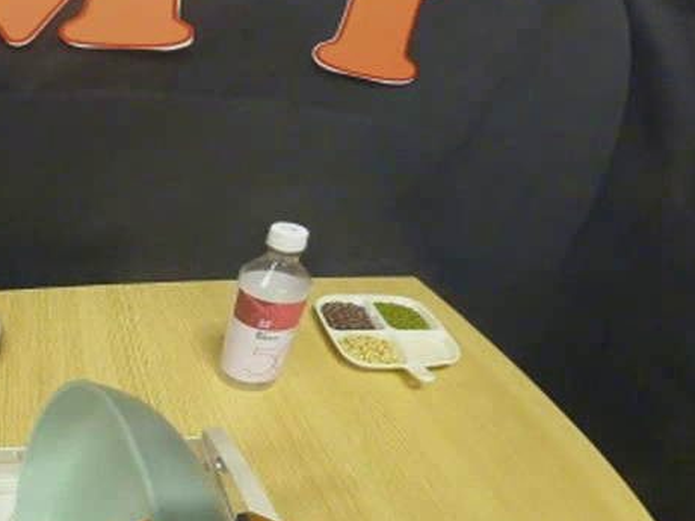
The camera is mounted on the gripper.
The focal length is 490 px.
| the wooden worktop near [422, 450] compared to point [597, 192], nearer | the wooden worktop near [422, 450] |
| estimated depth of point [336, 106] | 60.4 cm |
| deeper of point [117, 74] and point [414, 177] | point [414, 177] |
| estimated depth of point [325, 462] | 37.7 cm |
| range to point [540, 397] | 58.5 cm |
